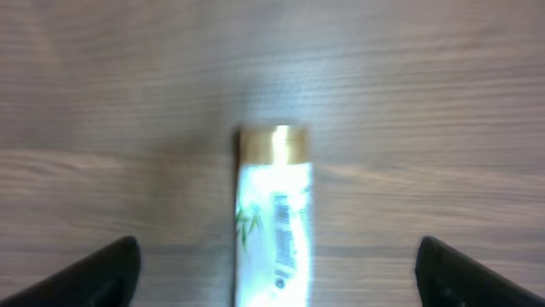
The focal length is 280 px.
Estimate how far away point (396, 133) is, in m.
0.230
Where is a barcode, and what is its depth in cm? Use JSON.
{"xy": [284, 234], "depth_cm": 18.0}
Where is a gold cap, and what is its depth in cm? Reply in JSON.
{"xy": [273, 144], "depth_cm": 17.2}
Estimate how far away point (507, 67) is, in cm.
23.5
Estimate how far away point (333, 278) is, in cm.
23.7
